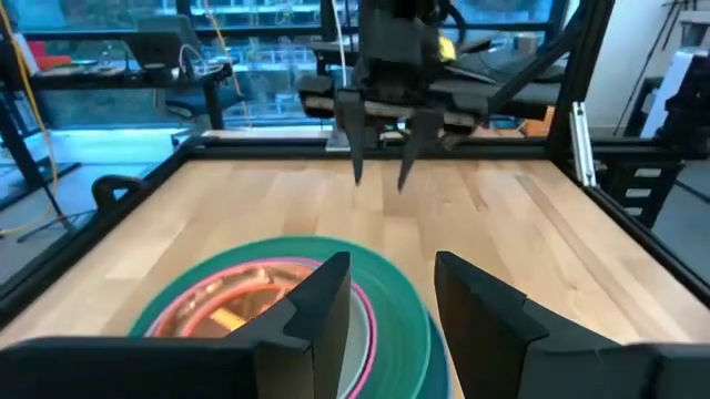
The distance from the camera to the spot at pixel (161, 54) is 190.6 centimeters.
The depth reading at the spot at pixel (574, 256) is 44.6 centimeters.
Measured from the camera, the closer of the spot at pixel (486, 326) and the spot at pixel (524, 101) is the spot at pixel (486, 326).
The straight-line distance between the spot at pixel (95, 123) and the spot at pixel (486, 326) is 398.5 centimeters.
